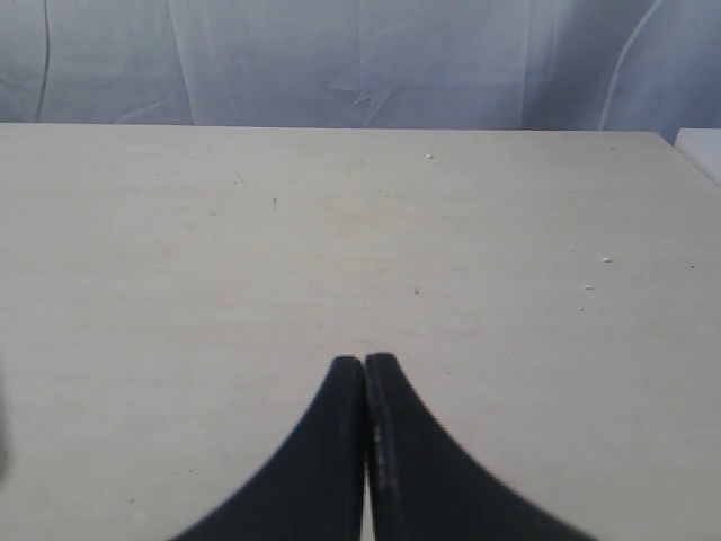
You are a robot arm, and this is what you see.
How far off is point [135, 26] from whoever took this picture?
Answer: 75.3cm
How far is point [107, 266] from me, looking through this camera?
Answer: 44.9cm
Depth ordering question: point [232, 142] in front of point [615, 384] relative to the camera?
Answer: No
